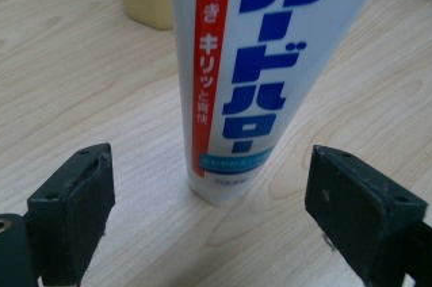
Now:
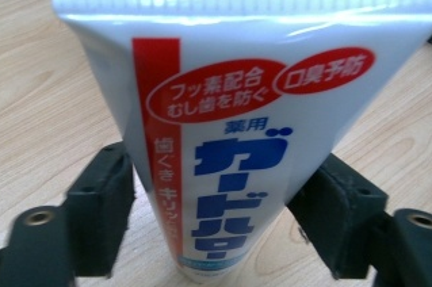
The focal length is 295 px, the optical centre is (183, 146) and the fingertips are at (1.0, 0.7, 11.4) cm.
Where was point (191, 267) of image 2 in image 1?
[212, 171]
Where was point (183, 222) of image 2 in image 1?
[217, 91]
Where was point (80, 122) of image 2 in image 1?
[91, 62]
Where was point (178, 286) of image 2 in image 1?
[192, 209]
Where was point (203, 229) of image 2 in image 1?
[236, 102]
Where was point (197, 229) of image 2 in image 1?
[229, 102]
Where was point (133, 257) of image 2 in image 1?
[147, 184]
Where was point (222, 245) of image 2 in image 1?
[250, 129]
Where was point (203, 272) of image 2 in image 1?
[224, 178]
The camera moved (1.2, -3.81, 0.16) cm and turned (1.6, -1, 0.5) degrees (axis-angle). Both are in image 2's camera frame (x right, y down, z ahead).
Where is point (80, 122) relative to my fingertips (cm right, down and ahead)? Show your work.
In image 1: (91, 62)
Lens distortion: small
Corrected for the turn = (91, 62) rotated by (-1.6, 1, -0.5) degrees = (97, 72)
Parallax in y = 72 - 122 = -50 px
Pixels from centre = 72 - 146 = -74 px
Depth = (focal length * move down - pixels from centre * move ahead) / parallax = (295 * (-3.81) - (-74) * 0.16) / (-50) = (-1123.95 - (-11.84)) / (-50) = -1112.11 / (-50) = 22.2 cm
Right of the camera = (x - centre x) * depth / focal length = (80 - 183) * 22.2 / 295 = -7.8 cm
Down from the camera = (y - centre y) * depth / focal length = (122 - 146) * 22.2 / 295 = -1.8 cm
Offset = (right, down, depth) - fingertips = (-7.8, -1.8, 22.2) - (1.0, 0.7, 11.4) = (-8.8, -2.5, 10.8) cm
Between the fingers? no
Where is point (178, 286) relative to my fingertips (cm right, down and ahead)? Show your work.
In image 1: (192, 209)
Lens distortion: small
Corrected for the turn = (192, 209) rotated by (-1.6, 1, -0.5) degrees = (198, 218)
Parallax in y = 218 - 286 = -68 px
Pixels from centre = 218 - 146 = 72 px
Depth = (focal length * move down - pixels from centre * move ahead) / parallax = (295 * (-3.81) - 72 * 0.16) / (-68) = (-1123.95 - 11.52) / (-68) = -1135.47 / (-68) = 16.7 cm
Right of the camera = (x - centre x) * depth / focal length = (178 - 183) * 16.7 / 295 = -0.3 cm
Down from the camera = (y - centre y) * depth / focal length = (286 - 146) * 16.7 / 295 = 7.9 cm
Offset = (right, down, depth) - fingertips = (-0.3, 7.9, 16.7) - (1.0, 0.7, 11.4) = (-1.3, 7.2, 5.3) cm
Between the fingers? no
